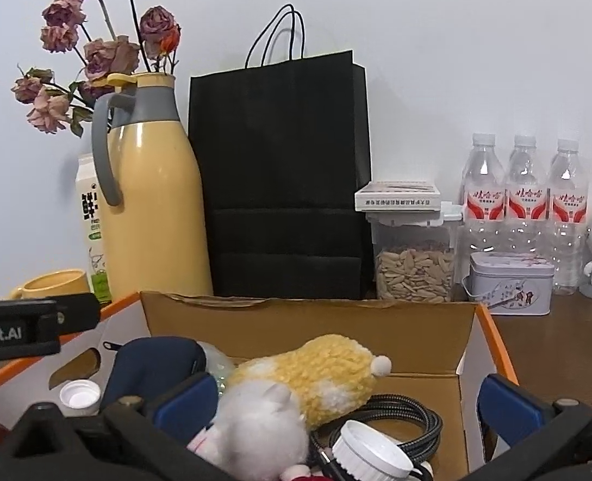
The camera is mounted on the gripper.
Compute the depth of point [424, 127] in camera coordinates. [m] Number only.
0.558
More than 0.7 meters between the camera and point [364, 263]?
no
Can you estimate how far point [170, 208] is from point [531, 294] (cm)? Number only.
44.1
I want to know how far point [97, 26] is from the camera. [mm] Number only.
704
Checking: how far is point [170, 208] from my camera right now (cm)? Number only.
45.4
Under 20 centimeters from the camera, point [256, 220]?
no
